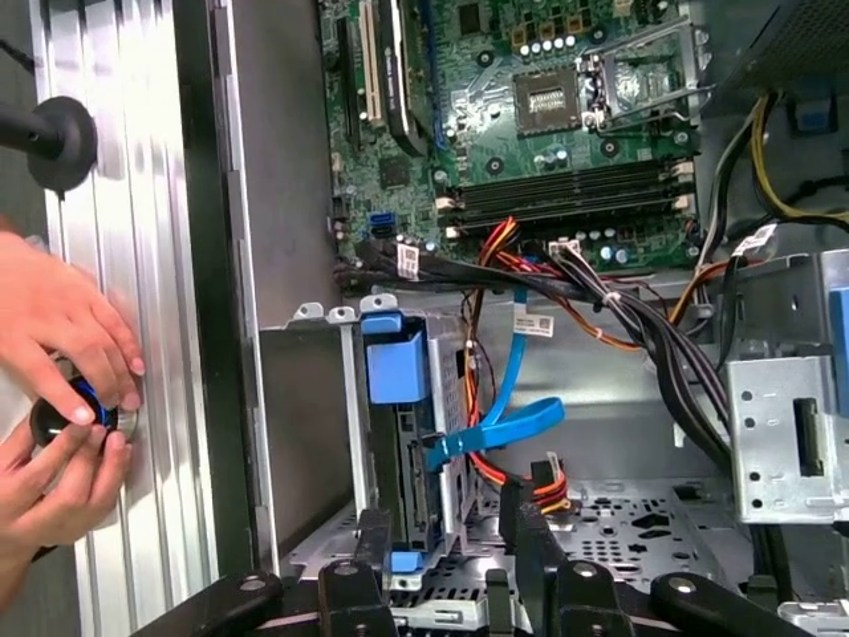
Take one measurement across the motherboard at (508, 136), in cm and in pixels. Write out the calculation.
Real size ~ 24.9 cm
Edges: (330, 136), (697, 136)
Size in pixels = 697 - 330 = 367 px
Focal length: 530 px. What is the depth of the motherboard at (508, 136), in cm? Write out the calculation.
Depth = focal length * real size / size in pixels = 530 * 24.9 / 367 = 36.0 cm
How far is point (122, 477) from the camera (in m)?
0.438
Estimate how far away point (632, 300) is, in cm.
28.2
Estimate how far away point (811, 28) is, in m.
0.236
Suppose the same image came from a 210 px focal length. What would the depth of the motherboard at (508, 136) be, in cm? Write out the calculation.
Depth = focal length * real size / size in pixels = 210 * 24.9 / 367 = 14.2 cm
